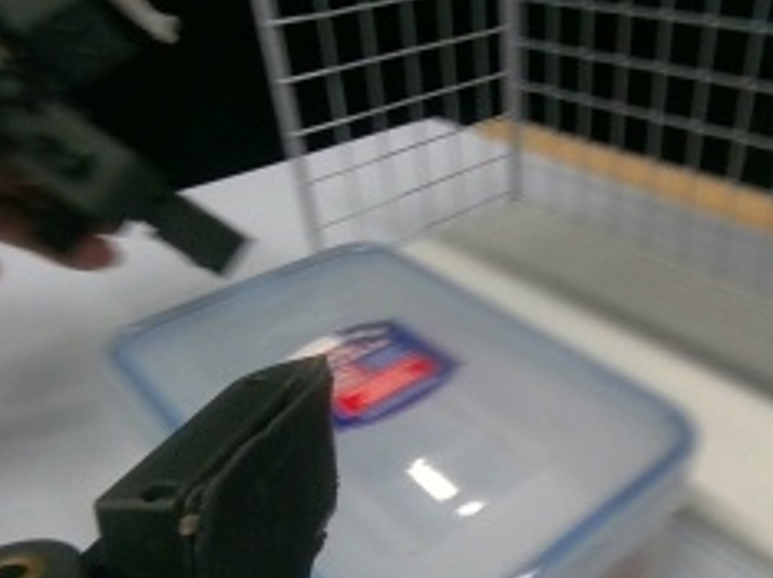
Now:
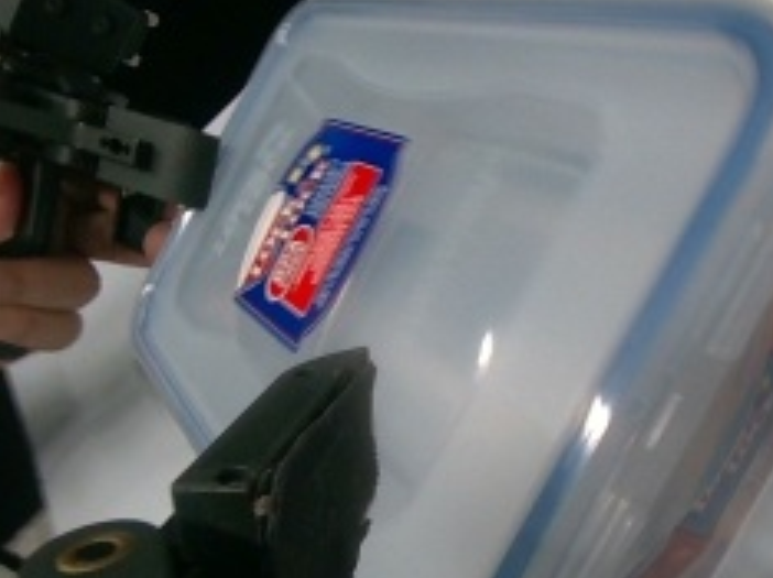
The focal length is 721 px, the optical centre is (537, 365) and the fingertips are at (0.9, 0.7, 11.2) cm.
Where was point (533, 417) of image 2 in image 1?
[493, 556]
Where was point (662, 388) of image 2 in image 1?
[561, 575]
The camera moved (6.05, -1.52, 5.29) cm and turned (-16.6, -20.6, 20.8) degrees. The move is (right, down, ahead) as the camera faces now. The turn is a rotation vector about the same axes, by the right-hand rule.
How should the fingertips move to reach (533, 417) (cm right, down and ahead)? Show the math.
Same point in image 1: (493, 556)
Lens distortion: small
With the camera's turn undone = (493, 556) rotated by (16.6, 20.6, -20.8) degrees = (787, 305)
Disparity in x = 787 - 533 = 254 px
Pixels from centre = 787 - 537 = 250 px
Depth = (focal length × move right - pixels from centre × move ahead) / disparity = (721 × 6.05 - 250 × 5.29) / 254 = (4362.05 - 1322.5) / 254 = 3039.55 / 254 = 12.0 cm
Right of the camera = (x - centre x) × depth / focal length = (533 - 537) × 12.0 / 721 = -0.1 cm
Down from the camera = (y - centre y) × depth / focal length = (417 - 365) × 12.0 / 721 = 0.9 cm
Offset = (right, down, depth) - fingertips = (-0.1, 0.9, 12.0) - (0.9, 0.7, 11.2) = (-1.0, 0.2, 0.8) cm
Between the fingers? maybe
